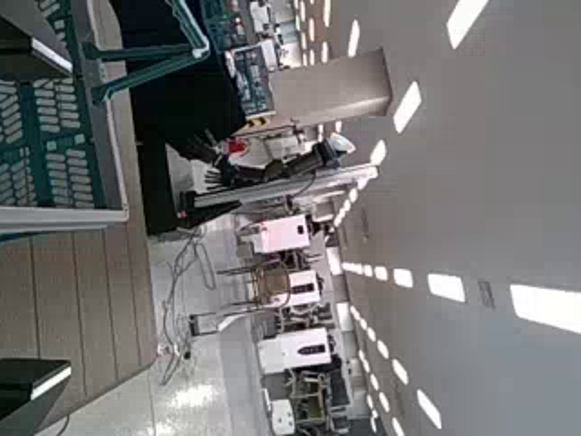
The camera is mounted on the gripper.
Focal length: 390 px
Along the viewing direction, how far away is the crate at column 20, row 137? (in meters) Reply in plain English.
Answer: About 0.40 m from the camera.
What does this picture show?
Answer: A sideways view of a large, brightly lit indoor workspace, with a black robot in the middle and a wood-look table with a green container nearby.
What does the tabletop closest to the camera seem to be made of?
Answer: Wood or wood-look material
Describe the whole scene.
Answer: The photo is turned on its side and shows a large room with a pale ceiling dotted with rows of bright lights. A wood-look table holding a green container of small pale items is close to the camera, and a black robot with hand-like grippers stands beyond it. Cables lie on the shiny pale floor, and white equipment and chairs fill the background.
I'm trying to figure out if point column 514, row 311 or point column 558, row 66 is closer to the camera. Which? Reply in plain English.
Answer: Point column 558, row 66 is the nearer one.
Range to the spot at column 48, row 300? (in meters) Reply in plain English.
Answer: I'd say 0.47 m.
